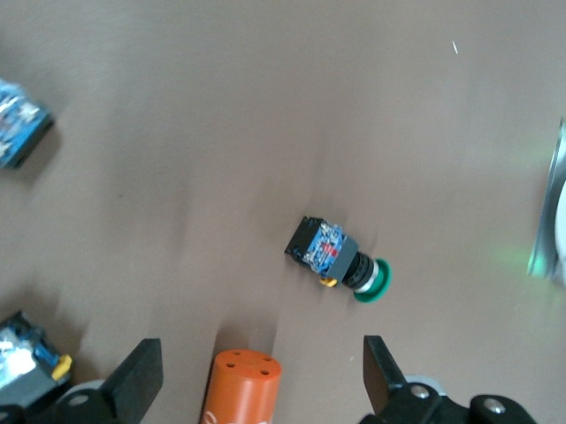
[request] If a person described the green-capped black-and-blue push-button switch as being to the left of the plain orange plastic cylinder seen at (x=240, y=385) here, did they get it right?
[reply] no
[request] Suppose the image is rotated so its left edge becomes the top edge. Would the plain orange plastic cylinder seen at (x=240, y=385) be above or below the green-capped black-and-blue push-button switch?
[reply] above
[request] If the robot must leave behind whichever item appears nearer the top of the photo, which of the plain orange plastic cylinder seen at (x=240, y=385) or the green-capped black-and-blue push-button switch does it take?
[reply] the plain orange plastic cylinder
